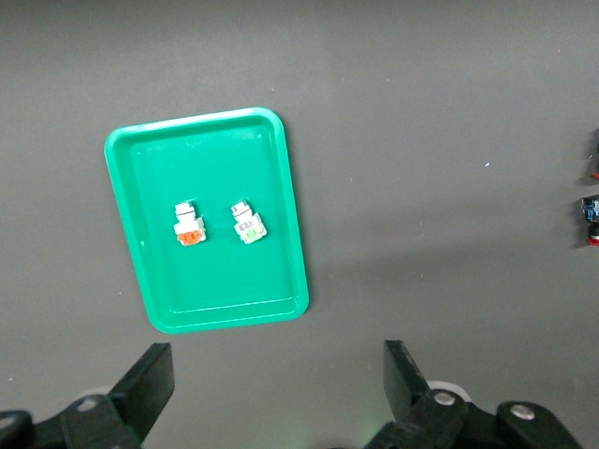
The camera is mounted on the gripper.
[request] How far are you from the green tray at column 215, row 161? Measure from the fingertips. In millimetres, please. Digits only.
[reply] 439
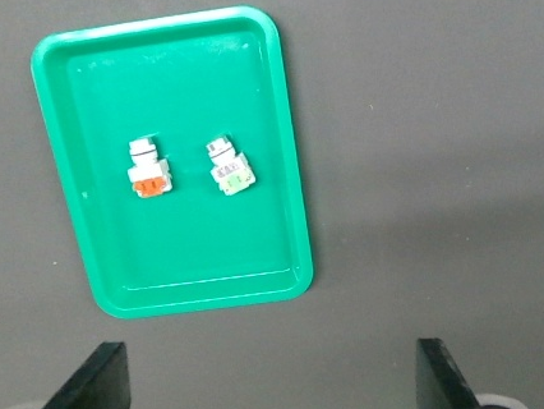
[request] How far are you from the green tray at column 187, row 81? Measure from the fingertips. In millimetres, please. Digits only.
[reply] 439
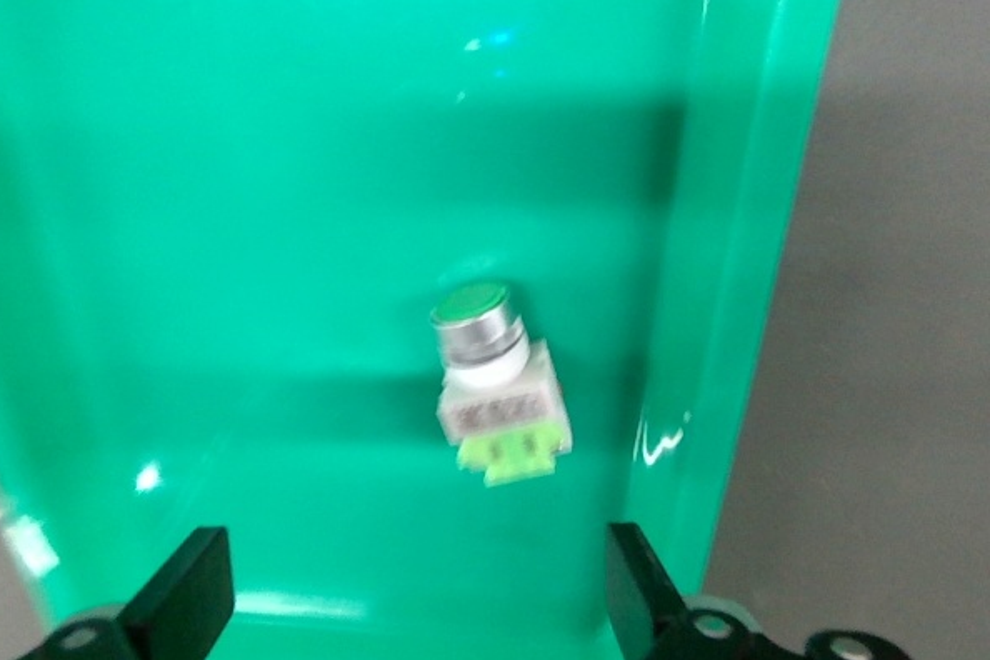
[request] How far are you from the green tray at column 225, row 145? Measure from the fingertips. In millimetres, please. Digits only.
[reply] 145
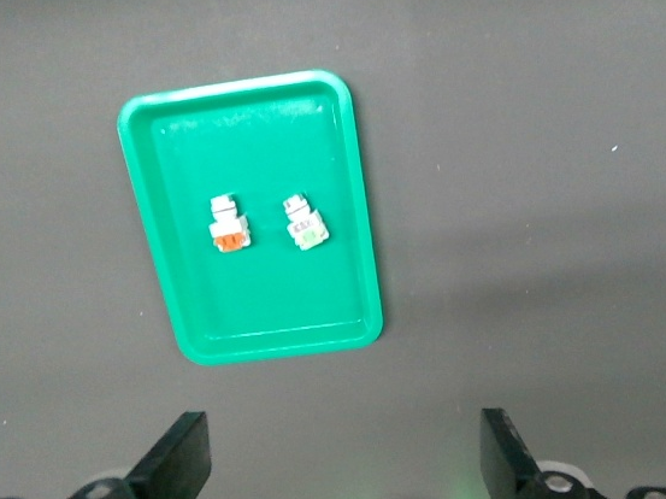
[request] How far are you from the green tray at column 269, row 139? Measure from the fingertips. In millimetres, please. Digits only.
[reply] 450
